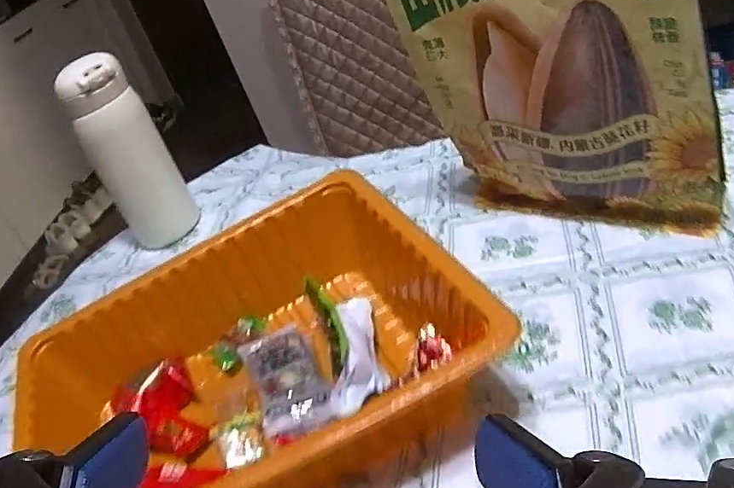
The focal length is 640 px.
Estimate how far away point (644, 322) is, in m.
0.33
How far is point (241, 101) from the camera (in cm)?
299.3
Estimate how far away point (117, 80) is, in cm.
52.0
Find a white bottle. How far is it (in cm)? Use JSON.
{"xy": [116, 132], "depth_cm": 53.1}
